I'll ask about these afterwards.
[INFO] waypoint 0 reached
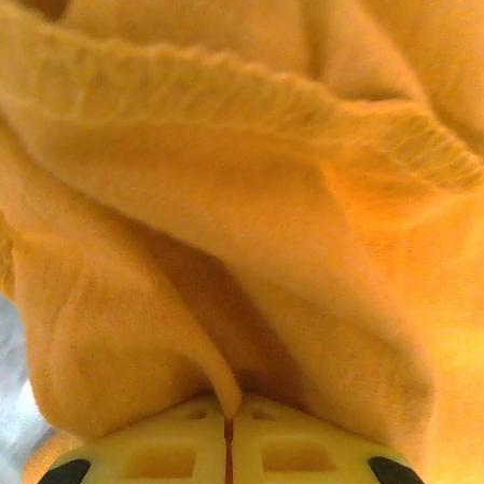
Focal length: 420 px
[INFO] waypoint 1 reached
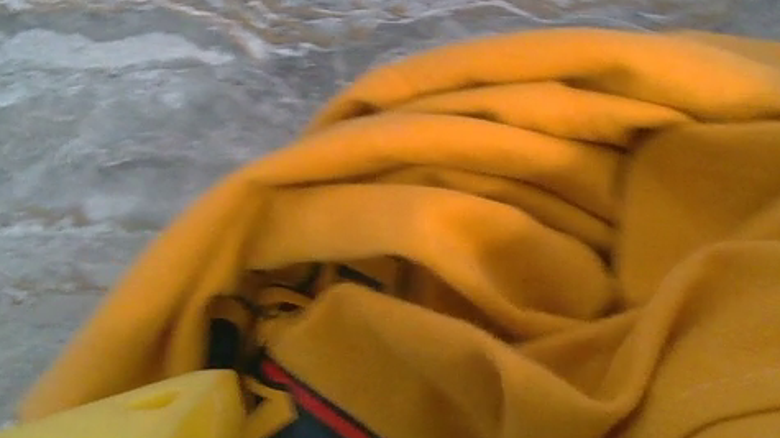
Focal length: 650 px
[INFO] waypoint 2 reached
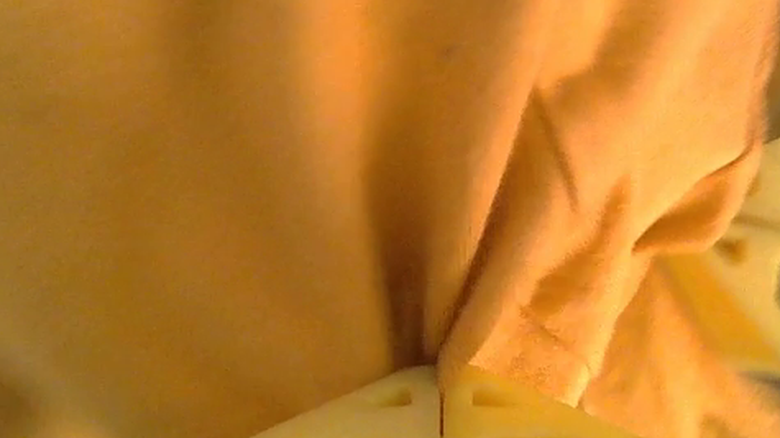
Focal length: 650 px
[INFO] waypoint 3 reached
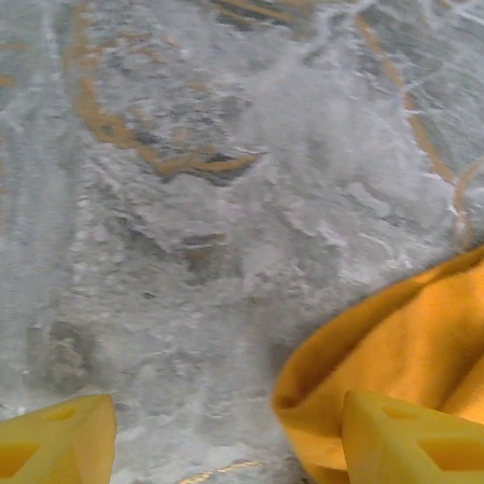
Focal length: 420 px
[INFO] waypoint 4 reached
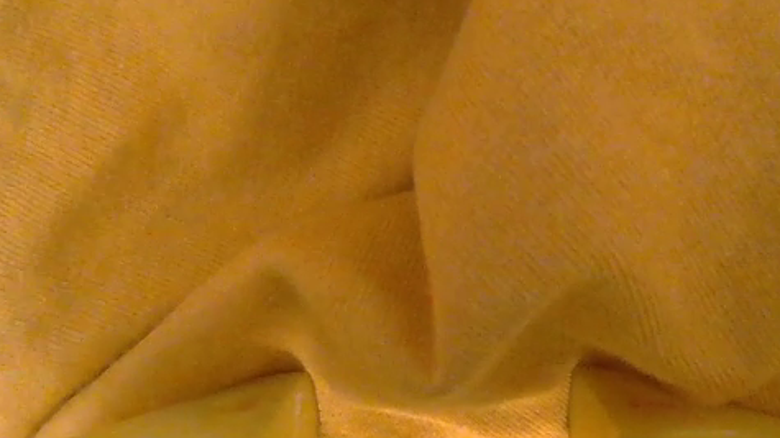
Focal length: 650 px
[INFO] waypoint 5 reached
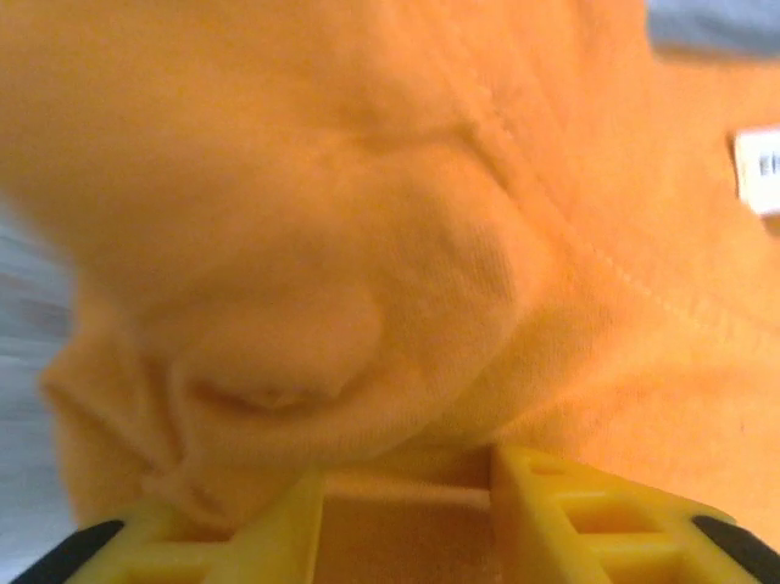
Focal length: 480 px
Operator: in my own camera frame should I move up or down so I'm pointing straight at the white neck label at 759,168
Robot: Up
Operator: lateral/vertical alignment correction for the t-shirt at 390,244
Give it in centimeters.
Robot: 0.2 cm to the left, 4.4 cm up
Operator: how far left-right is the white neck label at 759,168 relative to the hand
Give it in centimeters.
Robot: 8.4 cm to the right
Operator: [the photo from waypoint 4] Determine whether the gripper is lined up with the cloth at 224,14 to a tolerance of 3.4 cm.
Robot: Nope
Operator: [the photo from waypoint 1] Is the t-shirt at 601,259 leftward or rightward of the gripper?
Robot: Right
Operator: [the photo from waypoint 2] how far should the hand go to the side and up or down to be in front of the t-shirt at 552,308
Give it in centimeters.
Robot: 2.0 cm to the right, 0.1 cm up
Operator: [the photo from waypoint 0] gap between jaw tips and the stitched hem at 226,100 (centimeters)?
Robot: Approximately 6.5 cm
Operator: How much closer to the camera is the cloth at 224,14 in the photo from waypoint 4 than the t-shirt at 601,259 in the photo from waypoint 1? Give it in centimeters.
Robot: 5.3 cm
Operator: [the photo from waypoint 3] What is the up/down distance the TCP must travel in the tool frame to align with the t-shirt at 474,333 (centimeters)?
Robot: 0.8 cm up
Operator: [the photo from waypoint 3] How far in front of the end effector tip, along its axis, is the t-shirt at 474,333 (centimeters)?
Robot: Approximately 2.0 cm
